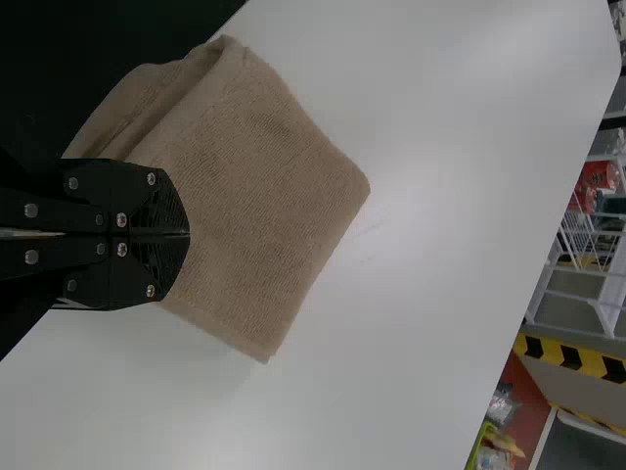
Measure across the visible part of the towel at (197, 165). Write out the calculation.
True size ≈ 19.6 cm
Endpoints: (122, 79), (307, 290)
Size in pixels = √((307 - 122)² + (290 - 79)²) = 281 px
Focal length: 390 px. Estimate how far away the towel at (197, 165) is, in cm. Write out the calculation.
Distance from the camera = focal length · true size / size in pixels = 390 · 19.6 / 281 = 27.2 cm
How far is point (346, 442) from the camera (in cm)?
40.7
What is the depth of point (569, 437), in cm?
287.1
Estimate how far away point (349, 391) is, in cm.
40.7
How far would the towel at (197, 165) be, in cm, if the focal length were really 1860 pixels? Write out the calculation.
Distance from the camera = focal length · true size / size in pixels = 1860 · 19.6 / 281 = 129.7 cm
